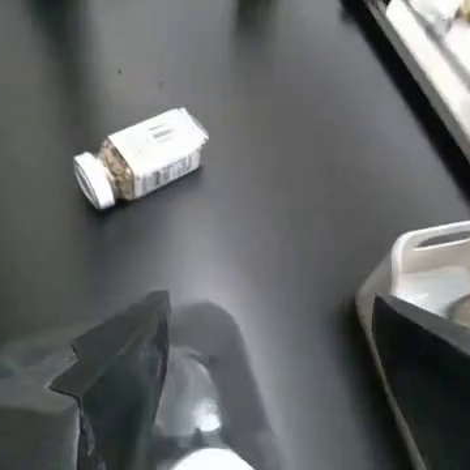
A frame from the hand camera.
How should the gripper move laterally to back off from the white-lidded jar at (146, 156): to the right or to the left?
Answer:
right
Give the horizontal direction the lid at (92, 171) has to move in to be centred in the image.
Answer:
right
